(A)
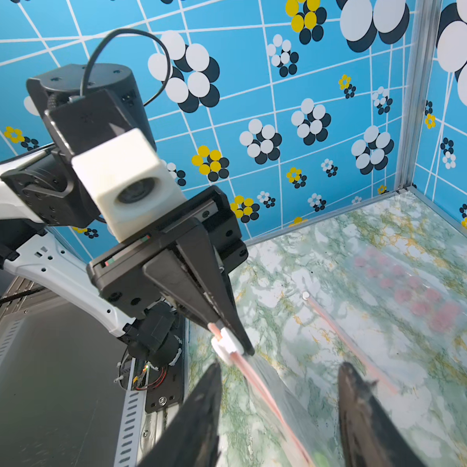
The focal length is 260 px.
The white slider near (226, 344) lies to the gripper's left.
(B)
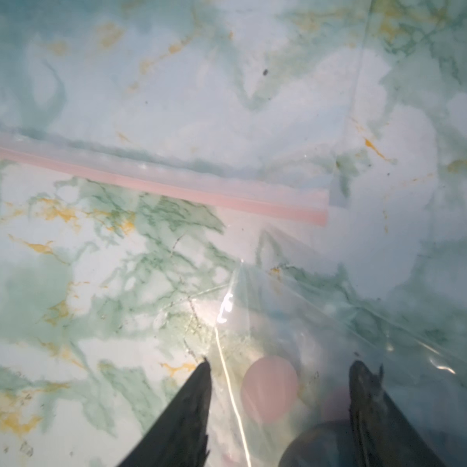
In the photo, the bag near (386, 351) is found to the right of the gripper.
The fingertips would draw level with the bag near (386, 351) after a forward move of one inch.
